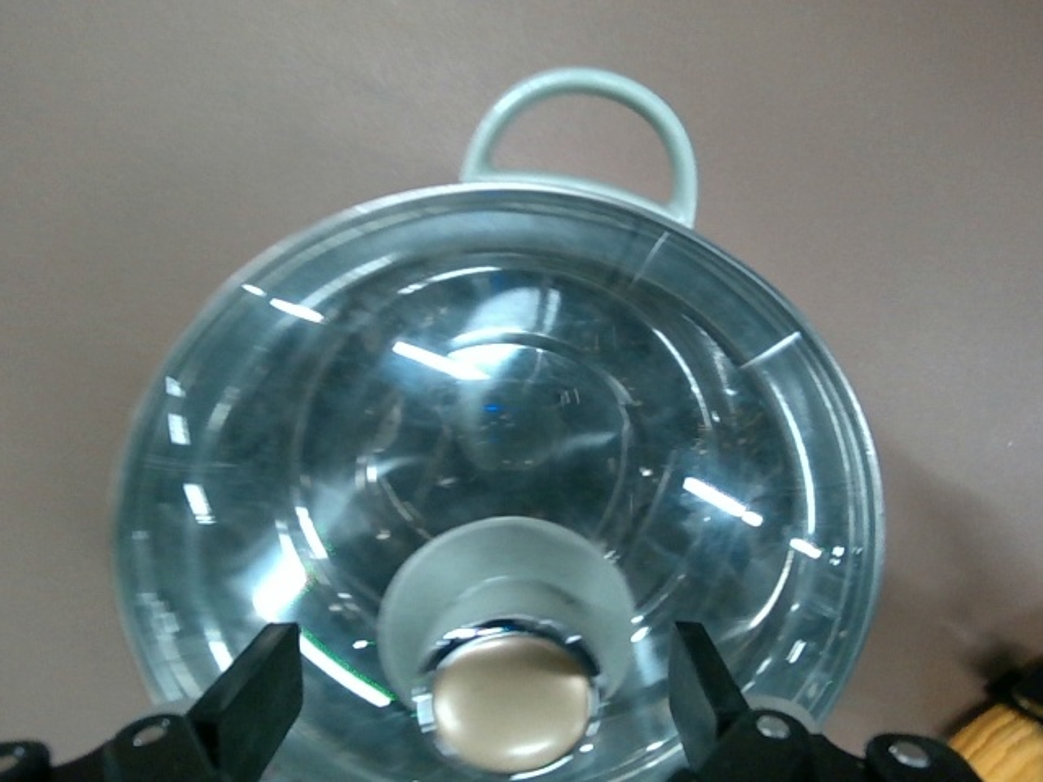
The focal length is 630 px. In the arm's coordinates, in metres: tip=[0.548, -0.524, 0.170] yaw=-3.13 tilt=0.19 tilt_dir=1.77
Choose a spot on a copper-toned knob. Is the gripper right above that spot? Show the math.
Copper-toned knob: at (507, 706)
Spot straight below the gripper: (486, 636)
Gap right in the image ≈ 0.006 m
Gap up in the image ≈ -0.003 m
Image right, in the arm's axes = (cos(yaw), sin(yaw)) = (cos(-3.13), sin(-3.13)) = (-1.000, -0.012)
Image up, in the arm's axes = (-sin(yaw), cos(yaw)) = (0.012, -1.000)
Move = gap right · image right + gap up · image up = 0.006 · (-1.000, -0.012) + (-0.003) · (0.012, -1.000) = (-0.006, 0.003) m
New position = tip + move = (0.548, -0.524) + (-0.006, 0.003) = (0.542, -0.521) m
Distance to move = √((-0.006)² + 0.003²) = 0.007 m
Lined up (within 0.02 m)? 0.007 < 0.02, so yes
